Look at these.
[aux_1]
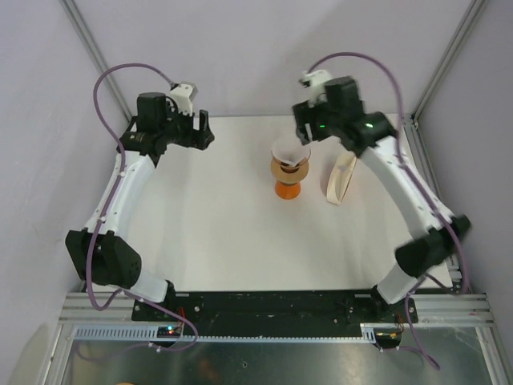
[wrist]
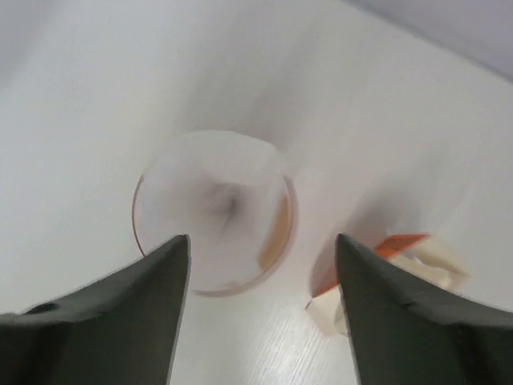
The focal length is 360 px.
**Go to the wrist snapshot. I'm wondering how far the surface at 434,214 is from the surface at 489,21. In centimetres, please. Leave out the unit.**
25.3

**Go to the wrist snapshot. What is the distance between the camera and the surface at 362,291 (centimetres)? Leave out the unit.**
10.7

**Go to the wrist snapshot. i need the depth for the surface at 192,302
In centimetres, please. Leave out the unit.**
44.1

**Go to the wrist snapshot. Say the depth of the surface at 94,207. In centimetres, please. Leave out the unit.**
45.8

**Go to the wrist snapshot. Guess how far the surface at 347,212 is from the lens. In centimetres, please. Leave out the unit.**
45.8

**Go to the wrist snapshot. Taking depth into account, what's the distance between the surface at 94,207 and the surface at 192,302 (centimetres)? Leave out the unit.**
17.6

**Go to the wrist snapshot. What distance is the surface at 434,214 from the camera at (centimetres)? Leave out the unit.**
45.8

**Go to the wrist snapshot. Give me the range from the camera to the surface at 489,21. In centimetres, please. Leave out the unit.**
44.2

